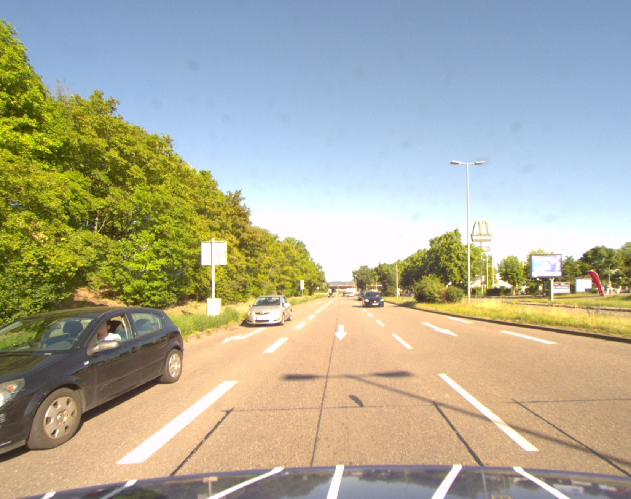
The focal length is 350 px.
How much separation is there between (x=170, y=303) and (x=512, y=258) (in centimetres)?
6470

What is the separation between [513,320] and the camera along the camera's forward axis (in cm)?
1386

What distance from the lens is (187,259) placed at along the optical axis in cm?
2219

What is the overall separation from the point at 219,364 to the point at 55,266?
695 centimetres

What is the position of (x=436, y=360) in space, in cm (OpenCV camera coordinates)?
(284, 258, 768)

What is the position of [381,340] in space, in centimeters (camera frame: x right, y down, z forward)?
(224, 304, 1121)

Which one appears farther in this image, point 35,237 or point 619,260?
point 619,260

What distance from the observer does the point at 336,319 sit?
64.9 ft

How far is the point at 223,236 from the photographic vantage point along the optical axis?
108 feet

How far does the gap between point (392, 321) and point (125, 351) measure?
46.7ft

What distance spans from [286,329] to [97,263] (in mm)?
7857

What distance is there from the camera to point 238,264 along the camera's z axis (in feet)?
99.4

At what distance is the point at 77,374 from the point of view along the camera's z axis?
416cm

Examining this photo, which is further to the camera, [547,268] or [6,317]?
[547,268]

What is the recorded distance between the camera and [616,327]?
926cm

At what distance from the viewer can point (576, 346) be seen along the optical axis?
8.72 m

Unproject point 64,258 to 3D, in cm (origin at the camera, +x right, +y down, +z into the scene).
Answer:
(-832, 35, 1226)

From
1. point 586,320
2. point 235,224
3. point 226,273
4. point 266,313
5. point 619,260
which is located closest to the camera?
point 586,320

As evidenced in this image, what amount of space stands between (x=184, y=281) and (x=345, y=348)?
54.2ft

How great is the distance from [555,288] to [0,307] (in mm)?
59659

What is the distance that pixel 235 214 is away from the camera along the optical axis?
35.5 meters

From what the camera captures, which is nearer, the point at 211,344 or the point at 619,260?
the point at 211,344

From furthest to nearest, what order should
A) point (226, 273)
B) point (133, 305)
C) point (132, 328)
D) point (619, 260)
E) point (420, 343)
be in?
point (619, 260) → point (226, 273) → point (133, 305) → point (420, 343) → point (132, 328)
